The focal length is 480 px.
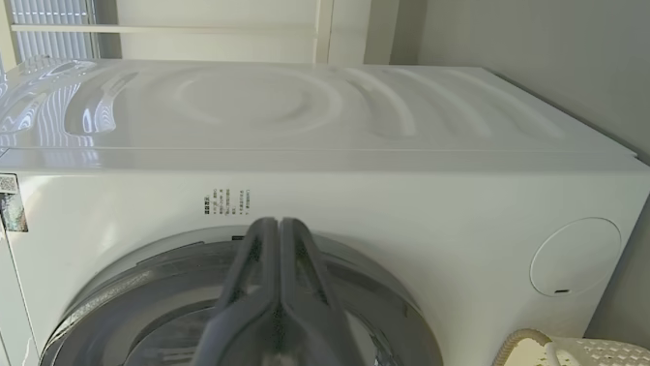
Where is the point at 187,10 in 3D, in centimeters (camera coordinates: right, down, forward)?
(-31.0, -39.0, 102.1)

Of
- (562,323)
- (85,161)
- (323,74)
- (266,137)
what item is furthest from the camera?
(323,74)

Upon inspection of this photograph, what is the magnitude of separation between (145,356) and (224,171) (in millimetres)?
252

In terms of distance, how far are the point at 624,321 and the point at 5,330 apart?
69.8 cm

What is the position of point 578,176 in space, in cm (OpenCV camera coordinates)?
(24.3, -0.7, 49.1)

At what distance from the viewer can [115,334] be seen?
1.606ft

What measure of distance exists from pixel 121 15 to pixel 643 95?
3.158ft

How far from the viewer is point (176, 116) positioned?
51.9 cm

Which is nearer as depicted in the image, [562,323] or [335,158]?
[335,158]

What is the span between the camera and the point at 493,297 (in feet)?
1.827

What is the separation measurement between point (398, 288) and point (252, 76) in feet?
1.135

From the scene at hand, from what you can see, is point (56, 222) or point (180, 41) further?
point (180, 41)

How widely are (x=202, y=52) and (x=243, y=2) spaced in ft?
0.490

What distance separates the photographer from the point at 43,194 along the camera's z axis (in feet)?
1.359

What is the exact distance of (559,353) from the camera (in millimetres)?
501

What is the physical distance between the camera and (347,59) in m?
1.155

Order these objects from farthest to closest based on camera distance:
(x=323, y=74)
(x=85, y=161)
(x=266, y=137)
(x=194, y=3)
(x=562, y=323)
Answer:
1. (x=194, y=3)
2. (x=323, y=74)
3. (x=562, y=323)
4. (x=266, y=137)
5. (x=85, y=161)

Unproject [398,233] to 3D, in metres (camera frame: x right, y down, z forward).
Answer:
(0.072, 0.050, 0.496)

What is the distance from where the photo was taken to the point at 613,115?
1.937ft

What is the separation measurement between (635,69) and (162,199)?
1.740 ft

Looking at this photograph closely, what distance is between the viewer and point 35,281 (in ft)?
1.514

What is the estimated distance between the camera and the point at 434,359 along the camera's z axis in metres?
0.531

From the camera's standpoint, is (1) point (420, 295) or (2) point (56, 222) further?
(1) point (420, 295)
